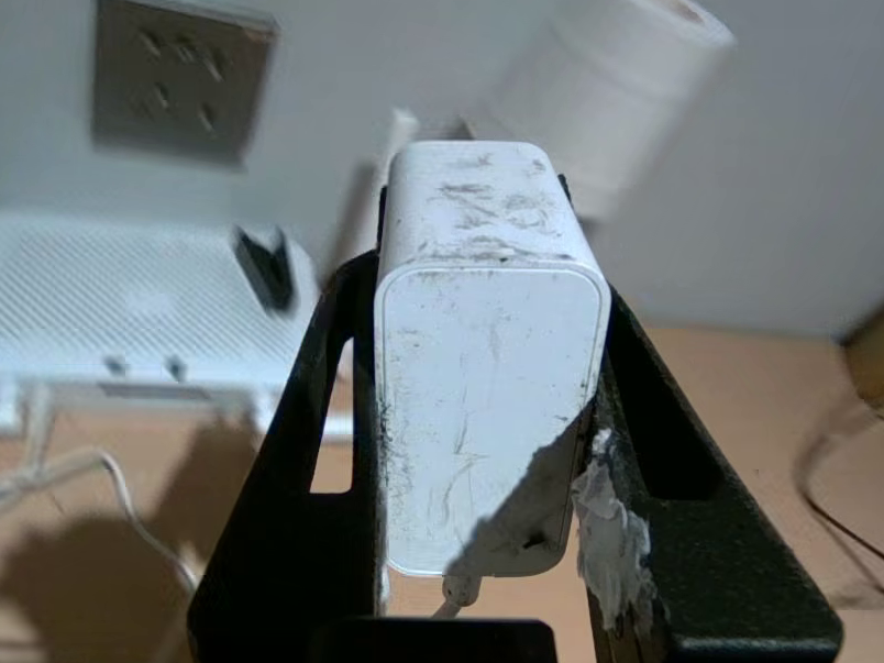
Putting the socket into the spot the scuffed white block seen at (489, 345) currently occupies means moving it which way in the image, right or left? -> right
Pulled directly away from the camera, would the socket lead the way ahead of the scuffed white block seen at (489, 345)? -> yes
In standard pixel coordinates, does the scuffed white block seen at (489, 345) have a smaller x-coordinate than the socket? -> no
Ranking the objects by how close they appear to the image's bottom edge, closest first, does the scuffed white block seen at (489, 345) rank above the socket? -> yes
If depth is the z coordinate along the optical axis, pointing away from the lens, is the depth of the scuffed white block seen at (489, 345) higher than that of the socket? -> no
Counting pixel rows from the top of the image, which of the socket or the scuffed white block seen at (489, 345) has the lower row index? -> the socket
